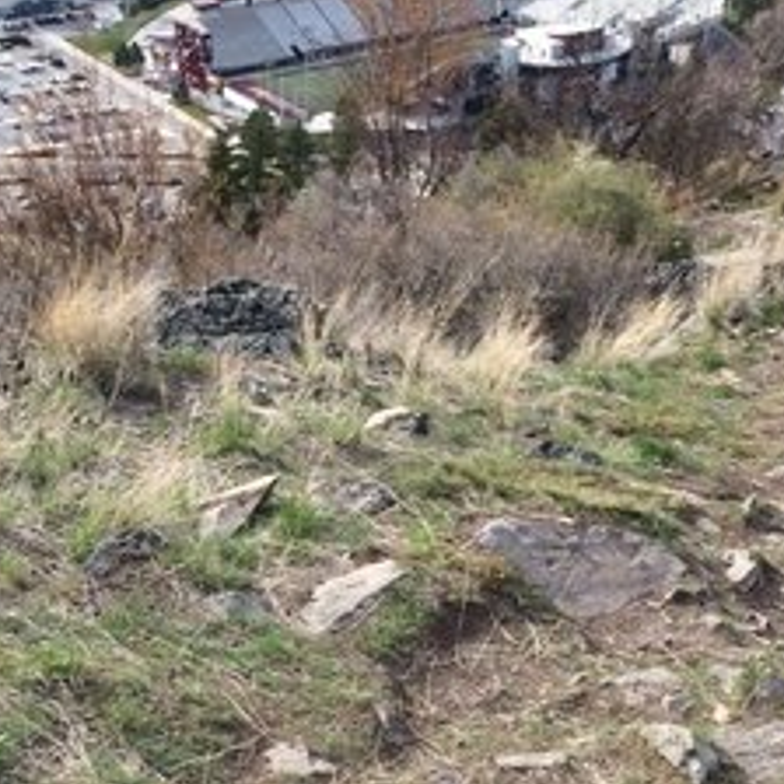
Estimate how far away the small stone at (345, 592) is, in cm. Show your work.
Endpoints: (303, 628), (396, 561)
Real span ≈ 24.7 cm
Span in the image = √((396 − 303)² + (628 − 561)²) = 115 px
Focal length ≈ 1710 px
Depth = focal length × real span ÷ span in the image = 1710 × 24.7 ÷ 115 = 367.3 cm
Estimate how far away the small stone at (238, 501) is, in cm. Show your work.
Endpoints: (197, 524), (278, 484)
Real span ≈ 21.2 cm
Span in the image = √((278 − 197)² + (524 − 484)²) = 90 px
Depth = focal length × real span ÷ span in the image = 1710 × 21.2 ÷ 90 = 402.8 cm
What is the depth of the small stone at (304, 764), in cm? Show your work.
Endpoints: (264, 761), (336, 770)
Real span ≈ 13.4 cm
Span in the image = √((336 − 264)² + (770 − 761)²) = 73 px
Depth = focal length × real span ÷ span in the image = 1710 × 13.4 ÷ 73 = 313.9 cm
